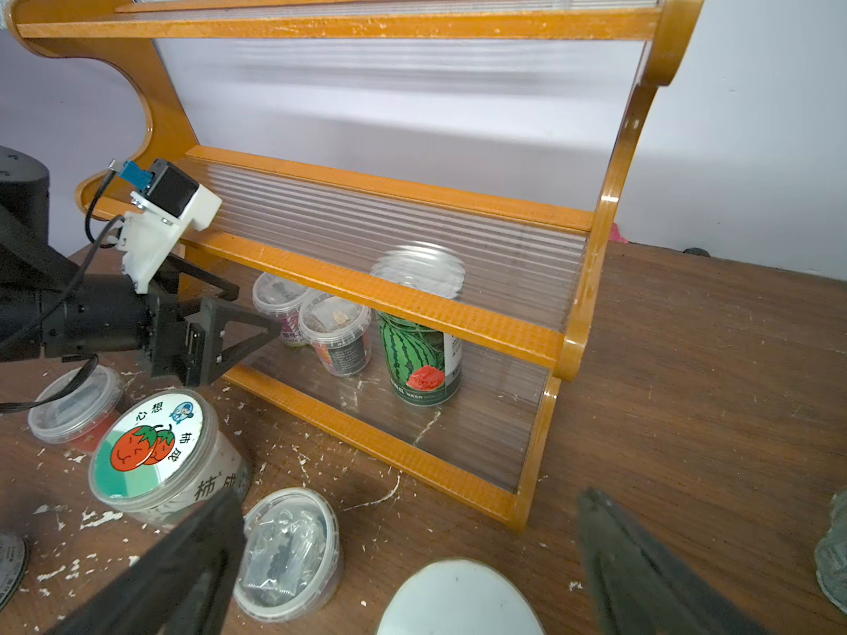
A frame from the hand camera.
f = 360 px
To bring the tool in line with the watermelon-print can at [422, 351], nudge it right.
The fingertips would draw even with the watermelon-print can at [422, 351] after a forward move of 178 mm.
